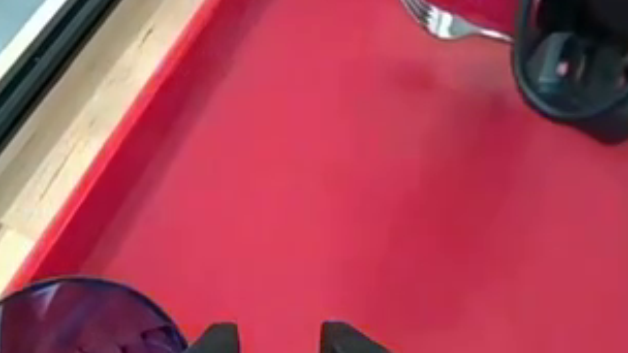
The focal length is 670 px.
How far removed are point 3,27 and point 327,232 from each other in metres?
1.38

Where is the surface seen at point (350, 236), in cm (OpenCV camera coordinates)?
(2.0, 3.5, 39.2)

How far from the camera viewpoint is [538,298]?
1.283ft

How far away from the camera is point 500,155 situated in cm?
44.0

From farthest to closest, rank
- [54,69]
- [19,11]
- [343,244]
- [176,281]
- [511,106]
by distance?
[19,11] → [511,106] → [54,69] → [343,244] → [176,281]

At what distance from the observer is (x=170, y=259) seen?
0.36m

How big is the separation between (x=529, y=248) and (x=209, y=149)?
0.20m

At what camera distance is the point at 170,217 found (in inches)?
14.91

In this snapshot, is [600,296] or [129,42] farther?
[129,42]

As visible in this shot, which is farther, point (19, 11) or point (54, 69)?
point (19, 11)

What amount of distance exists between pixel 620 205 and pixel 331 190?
179mm

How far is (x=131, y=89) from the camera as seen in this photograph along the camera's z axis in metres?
0.42

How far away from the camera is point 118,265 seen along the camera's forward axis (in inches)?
14.09

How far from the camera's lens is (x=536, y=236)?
413 mm

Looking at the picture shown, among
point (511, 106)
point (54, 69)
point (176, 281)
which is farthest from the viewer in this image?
point (511, 106)

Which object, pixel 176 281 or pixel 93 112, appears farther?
pixel 93 112

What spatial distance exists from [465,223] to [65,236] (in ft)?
0.76

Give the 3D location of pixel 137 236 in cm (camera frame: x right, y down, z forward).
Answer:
(-10.0, 3.4, 36.9)

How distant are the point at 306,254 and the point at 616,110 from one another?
6.61 inches

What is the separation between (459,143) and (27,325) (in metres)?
0.30

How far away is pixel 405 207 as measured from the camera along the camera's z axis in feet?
1.34

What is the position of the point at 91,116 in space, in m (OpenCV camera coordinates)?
(-0.139, -0.038, 0.410)

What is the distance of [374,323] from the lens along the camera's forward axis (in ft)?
1.20
